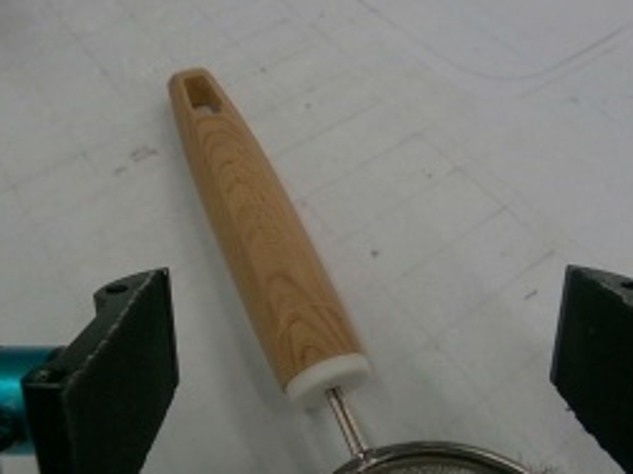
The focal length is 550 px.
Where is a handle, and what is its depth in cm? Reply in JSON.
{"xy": [306, 336], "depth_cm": 12.3}
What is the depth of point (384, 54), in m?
0.206
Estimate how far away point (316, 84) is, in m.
0.198
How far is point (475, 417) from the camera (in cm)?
13.4
